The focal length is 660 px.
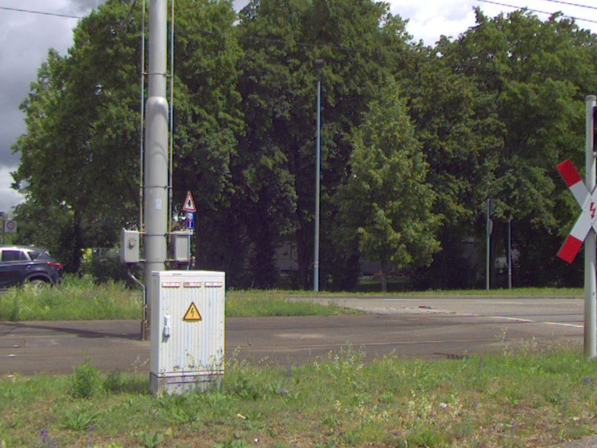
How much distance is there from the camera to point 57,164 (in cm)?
2899

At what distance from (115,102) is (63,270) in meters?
12.0

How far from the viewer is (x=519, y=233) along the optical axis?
4269cm

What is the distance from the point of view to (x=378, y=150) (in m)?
27.2

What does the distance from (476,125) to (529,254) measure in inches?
479

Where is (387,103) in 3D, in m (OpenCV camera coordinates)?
(3.64, -4.81, 28.32)

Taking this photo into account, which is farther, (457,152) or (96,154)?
(457,152)

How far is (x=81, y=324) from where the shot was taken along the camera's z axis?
11283 millimetres

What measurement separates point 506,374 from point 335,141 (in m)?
26.9

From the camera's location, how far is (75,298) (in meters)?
14.0

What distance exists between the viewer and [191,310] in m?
5.61

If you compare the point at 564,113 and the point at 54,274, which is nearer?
the point at 54,274

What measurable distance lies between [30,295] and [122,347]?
579cm

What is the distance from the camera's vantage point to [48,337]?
31.7 ft

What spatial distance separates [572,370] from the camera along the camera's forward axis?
270 inches

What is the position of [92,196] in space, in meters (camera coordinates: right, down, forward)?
(-11.22, -1.43, 35.30)

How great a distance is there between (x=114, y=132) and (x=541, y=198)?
21.5 m

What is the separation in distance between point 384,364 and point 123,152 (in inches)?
819

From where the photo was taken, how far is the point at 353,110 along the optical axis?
32523mm

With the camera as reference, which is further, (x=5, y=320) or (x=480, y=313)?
(x=480, y=313)

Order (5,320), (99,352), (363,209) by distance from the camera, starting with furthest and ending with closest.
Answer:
1. (363,209)
2. (5,320)
3. (99,352)

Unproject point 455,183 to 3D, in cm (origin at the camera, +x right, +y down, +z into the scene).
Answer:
(745, -184, 3270)

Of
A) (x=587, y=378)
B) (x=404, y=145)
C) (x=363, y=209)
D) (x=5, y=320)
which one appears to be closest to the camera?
(x=587, y=378)
